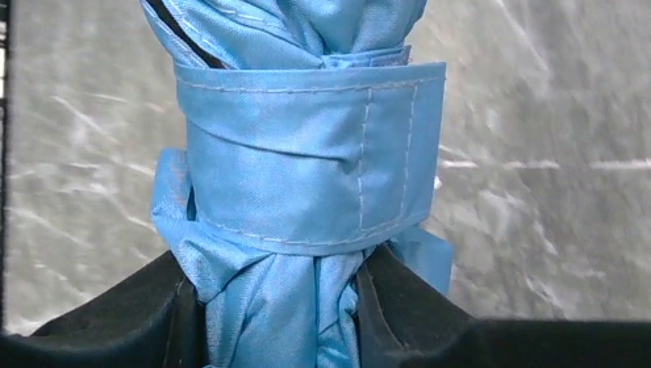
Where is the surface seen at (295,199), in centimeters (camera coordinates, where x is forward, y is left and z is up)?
(9.1, 0.5, -0.2)

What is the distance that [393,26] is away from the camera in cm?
9.7

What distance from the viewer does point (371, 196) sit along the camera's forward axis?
0.097m

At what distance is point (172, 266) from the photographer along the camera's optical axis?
102mm

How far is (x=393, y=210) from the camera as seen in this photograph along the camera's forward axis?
0.332 ft

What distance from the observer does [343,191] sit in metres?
0.094

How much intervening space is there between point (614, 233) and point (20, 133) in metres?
0.338

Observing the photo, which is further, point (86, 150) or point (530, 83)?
point (86, 150)

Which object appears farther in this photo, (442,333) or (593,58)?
(593,58)

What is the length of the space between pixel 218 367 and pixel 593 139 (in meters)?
0.248

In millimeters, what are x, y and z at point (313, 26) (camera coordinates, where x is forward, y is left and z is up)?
(91, 2, 25)

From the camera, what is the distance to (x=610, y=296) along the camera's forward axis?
285 mm

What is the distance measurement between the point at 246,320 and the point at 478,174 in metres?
0.222

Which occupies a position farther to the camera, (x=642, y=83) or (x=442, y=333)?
(x=642, y=83)

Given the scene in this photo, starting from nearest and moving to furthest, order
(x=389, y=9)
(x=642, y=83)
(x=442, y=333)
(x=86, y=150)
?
1. (x=442, y=333)
2. (x=389, y=9)
3. (x=642, y=83)
4. (x=86, y=150)

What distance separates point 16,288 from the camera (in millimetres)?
344

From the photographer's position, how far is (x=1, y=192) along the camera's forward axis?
13.56 inches

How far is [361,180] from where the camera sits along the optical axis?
9.5 cm

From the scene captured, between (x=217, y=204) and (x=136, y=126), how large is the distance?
252mm

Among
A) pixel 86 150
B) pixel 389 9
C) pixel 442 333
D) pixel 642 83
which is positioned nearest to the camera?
pixel 442 333

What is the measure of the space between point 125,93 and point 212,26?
10.18 inches

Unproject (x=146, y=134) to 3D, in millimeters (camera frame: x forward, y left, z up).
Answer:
(327, 104, 29)

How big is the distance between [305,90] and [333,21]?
13mm
